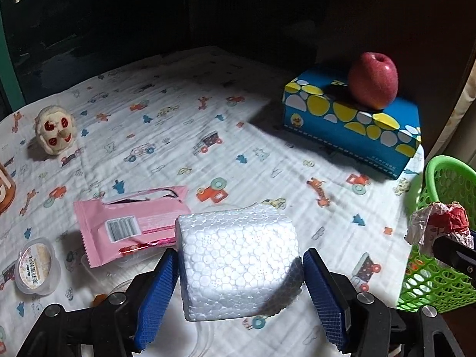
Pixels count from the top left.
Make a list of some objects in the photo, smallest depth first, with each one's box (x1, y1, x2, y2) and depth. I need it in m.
- pink snack package: [74, 186, 191, 268], 0.190 m
- clear plastic container: [81, 248, 166, 294], 0.214 m
- red apple: [348, 52, 398, 110], 0.257 m
- clear plastic container: [193, 203, 241, 214], 0.285 m
- blue tissue box: [283, 66, 421, 179], 0.286 m

